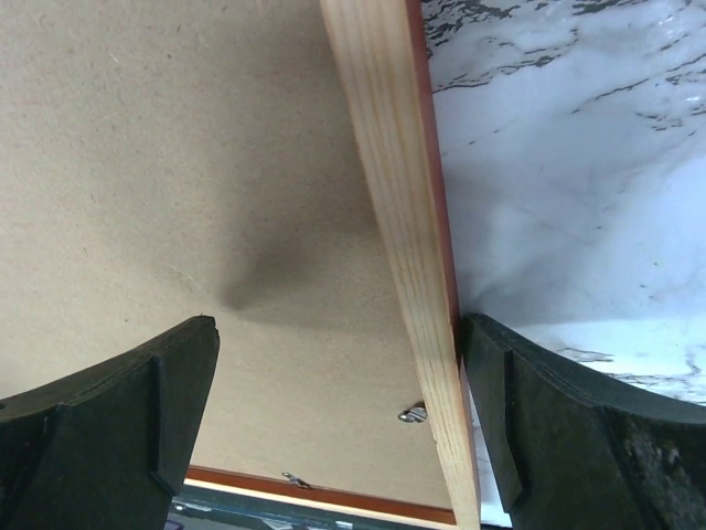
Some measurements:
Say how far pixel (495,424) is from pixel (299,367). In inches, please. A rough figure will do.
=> 4 in
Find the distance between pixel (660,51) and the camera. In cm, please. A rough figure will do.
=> 8 cm
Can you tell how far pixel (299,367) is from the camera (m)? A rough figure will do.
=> 0.19 m
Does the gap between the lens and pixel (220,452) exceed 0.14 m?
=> Yep
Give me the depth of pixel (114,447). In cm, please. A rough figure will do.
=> 9 cm
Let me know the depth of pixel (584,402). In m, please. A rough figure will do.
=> 0.07 m
